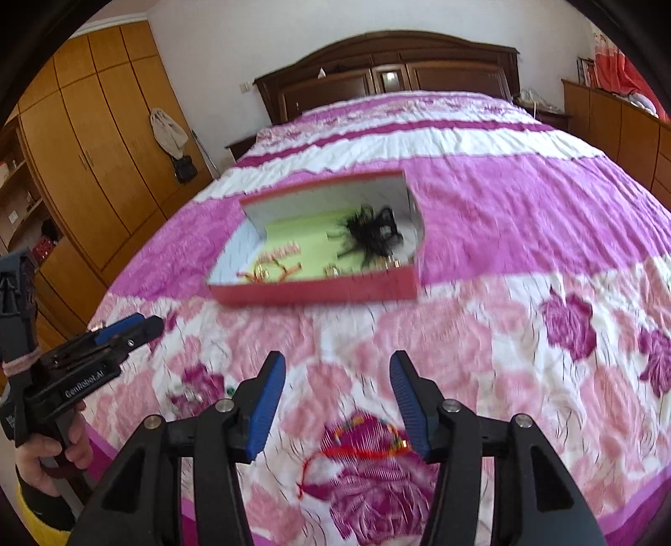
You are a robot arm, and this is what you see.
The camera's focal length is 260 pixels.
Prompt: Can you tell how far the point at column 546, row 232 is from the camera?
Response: Depth: 26.6 centimeters.

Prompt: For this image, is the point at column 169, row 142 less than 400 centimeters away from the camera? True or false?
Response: true

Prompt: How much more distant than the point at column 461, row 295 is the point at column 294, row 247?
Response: 12.7 centimeters, approximately.

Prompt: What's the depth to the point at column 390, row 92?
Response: Close to 136.6 centimeters.

